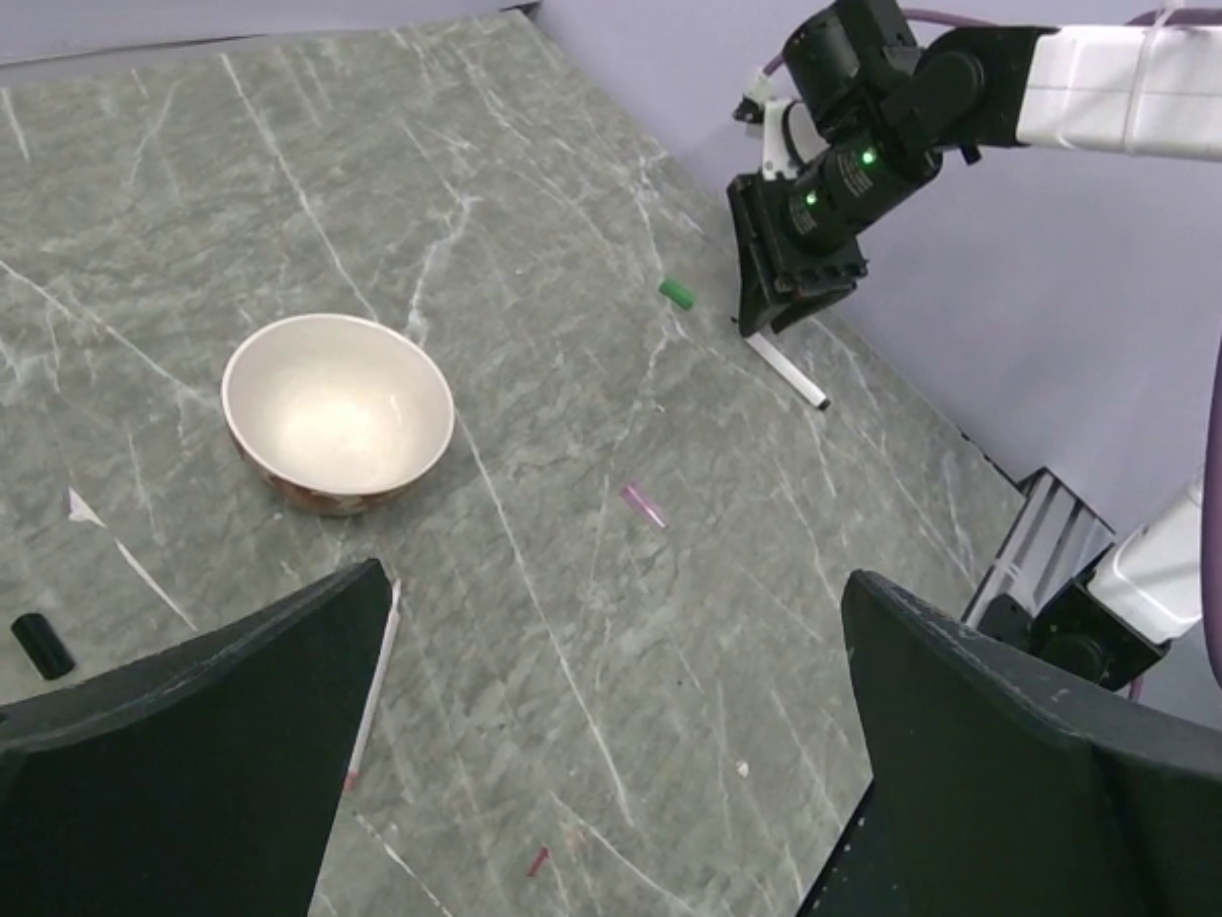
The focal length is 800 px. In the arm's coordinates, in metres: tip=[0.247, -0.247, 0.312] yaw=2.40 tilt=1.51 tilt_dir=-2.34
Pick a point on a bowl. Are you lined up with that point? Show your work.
Bowl: pixel (338, 409)
Going straight down, the gripper lands at: (376, 865)
Offset right in the picture: about -0.074 m
Offset up in the picture: about 0.232 m
Picture right, in the arm's axes = (cos(yaw), sin(yaw)) = (cos(2.40), sin(2.40)) = (-0.737, 0.675)
Picture up, in the arm's axes = (-sin(yaw), cos(yaw)) = (-0.675, -0.737)
Move = offset right * picture right + offset up * picture up = -0.074 * (-0.737, 0.675) + 0.232 * (-0.675, -0.737) = (-0.102, -0.221) m
Target = tip + move = (0.247, -0.247) + (-0.102, -0.221) = (0.145, -0.468) m
Length of the move = sqrt((-0.102)^2 + (-0.221)^2) = 0.243 m
Lined up (within 0.02 m)? 0.243 >= 0.02, so no
